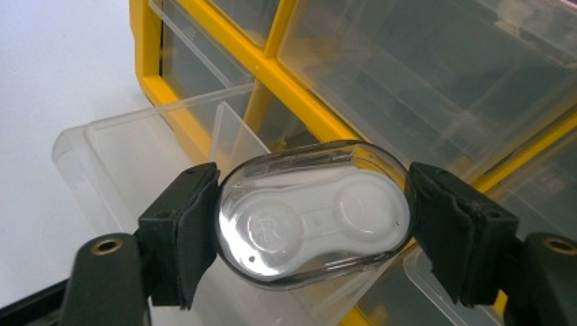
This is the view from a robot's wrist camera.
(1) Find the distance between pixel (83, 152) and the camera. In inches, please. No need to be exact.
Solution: The depth is 4in.
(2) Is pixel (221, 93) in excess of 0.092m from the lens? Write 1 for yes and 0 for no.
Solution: 1
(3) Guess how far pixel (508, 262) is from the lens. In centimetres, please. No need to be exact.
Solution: About 7cm.
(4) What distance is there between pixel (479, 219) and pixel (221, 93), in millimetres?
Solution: 130mm
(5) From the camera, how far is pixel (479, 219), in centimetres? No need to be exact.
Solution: About 7cm from the camera.
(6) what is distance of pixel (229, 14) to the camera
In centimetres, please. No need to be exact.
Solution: Pixel (229, 14) sits about 18cm away.
